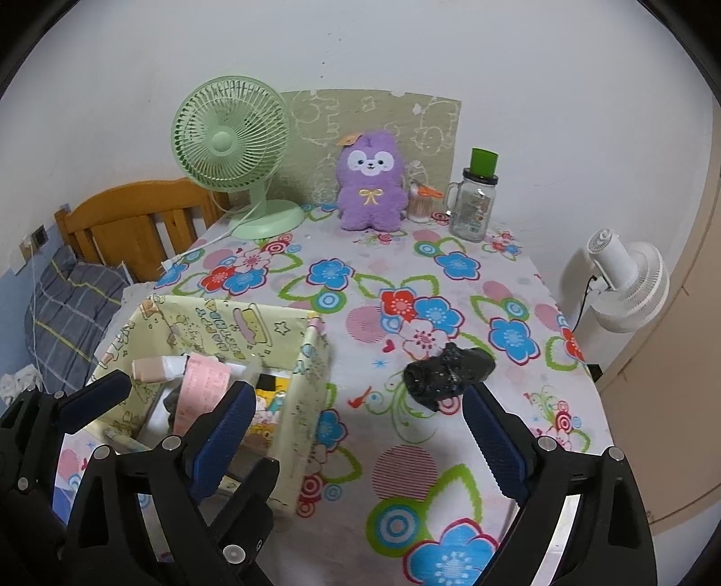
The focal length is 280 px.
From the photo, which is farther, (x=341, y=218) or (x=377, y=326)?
(x=341, y=218)

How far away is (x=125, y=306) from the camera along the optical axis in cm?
50.8

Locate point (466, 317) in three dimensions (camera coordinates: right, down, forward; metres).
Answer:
(0.149, 0.012, 0.363)

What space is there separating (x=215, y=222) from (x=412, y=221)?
1.517 feet

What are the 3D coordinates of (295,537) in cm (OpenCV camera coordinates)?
(-5.1, 18.9, 16.8)

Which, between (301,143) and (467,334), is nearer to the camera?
(467,334)

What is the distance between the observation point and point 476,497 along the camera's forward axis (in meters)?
0.192

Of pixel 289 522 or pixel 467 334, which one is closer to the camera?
pixel 289 522

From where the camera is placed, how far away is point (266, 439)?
206mm

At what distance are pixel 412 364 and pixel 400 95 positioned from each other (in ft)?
1.782

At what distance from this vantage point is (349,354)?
1.035ft

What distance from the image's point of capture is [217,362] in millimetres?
195

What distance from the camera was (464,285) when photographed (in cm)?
41.4

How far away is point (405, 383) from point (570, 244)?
0.729 m

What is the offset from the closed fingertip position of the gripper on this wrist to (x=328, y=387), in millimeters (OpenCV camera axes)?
(-32, 46, 154)

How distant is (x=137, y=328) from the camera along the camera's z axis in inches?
8.50

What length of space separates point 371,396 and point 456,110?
1.938 feet

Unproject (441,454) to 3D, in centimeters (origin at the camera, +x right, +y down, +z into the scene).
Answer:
(7.8, 13.6, 22.7)

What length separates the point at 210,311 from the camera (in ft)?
0.770

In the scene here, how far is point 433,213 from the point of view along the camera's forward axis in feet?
2.018

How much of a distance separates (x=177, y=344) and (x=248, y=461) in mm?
164

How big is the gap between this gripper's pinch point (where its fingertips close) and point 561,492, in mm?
99

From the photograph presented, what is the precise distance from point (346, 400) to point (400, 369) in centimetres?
7.1

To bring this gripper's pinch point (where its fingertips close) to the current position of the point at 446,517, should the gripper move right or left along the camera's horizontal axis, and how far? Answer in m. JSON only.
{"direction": "right", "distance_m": 0.075}

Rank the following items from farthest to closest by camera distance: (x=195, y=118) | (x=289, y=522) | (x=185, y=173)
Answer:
1. (x=185, y=173)
2. (x=195, y=118)
3. (x=289, y=522)

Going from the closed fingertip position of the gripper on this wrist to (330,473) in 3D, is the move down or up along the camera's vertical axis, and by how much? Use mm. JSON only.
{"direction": "down", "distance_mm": 109}

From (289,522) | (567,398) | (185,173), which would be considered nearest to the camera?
(289,522)
